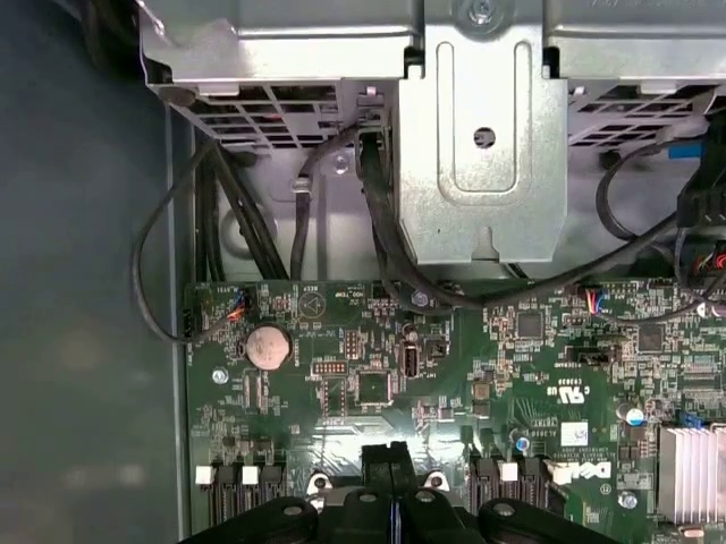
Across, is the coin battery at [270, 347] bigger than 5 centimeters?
no
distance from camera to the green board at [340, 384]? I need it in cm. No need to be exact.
21
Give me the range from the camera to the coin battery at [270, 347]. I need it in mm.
206
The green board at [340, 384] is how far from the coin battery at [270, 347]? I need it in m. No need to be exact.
0.04
